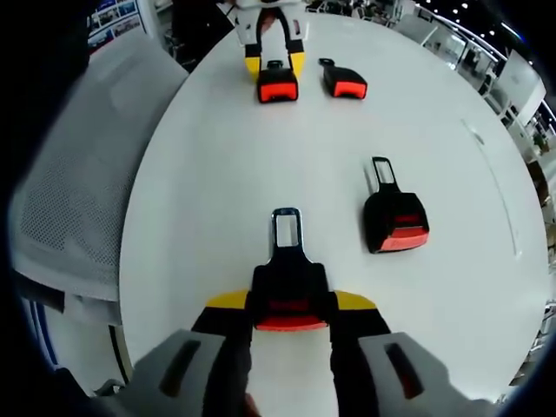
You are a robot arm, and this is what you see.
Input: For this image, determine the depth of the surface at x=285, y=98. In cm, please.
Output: 19.7 cm.
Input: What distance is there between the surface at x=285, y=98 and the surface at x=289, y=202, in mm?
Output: 139 mm.
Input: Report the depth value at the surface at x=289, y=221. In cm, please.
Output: 14.7 cm.
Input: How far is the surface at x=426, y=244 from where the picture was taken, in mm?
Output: 133 mm.
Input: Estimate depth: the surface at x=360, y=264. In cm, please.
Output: 13.2 cm.
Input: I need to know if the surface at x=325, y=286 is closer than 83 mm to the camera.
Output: No.
